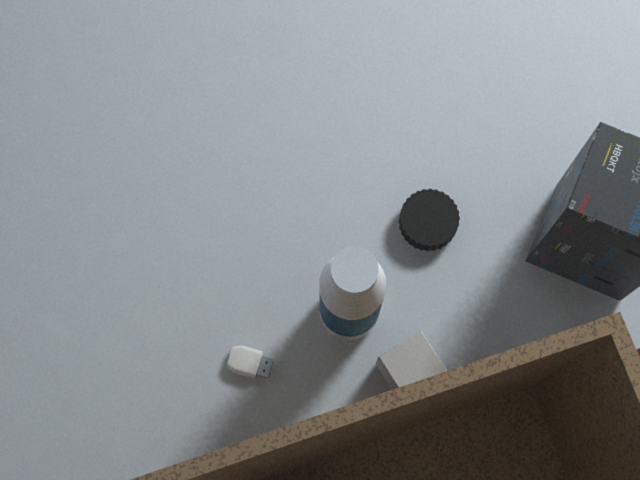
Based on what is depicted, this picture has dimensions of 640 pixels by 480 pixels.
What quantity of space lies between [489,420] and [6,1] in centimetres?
50.7

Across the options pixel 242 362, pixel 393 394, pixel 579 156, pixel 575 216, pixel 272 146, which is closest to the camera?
pixel 393 394

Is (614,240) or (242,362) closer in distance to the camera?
(614,240)

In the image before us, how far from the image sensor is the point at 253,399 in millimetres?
763

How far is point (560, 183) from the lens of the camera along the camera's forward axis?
0.771 m

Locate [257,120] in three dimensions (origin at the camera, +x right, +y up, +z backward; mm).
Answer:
(-49, 94, -821)

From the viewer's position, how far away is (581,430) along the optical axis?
667 mm

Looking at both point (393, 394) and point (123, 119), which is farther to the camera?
point (123, 119)

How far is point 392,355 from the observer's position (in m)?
0.735

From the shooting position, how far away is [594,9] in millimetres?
846

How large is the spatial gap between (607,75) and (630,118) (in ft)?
0.131

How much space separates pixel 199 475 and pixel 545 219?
355 millimetres

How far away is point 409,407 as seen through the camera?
0.569 meters

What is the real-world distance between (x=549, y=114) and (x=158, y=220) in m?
0.317

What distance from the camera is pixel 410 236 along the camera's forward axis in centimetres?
77.9

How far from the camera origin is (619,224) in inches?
25.79

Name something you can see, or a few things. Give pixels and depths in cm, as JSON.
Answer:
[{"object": "cap", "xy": [429, 219], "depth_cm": 78.2}, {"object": "plug", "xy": [249, 362], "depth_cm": 76.1}]

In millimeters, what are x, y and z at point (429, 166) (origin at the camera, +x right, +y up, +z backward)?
(85, 57, -810)
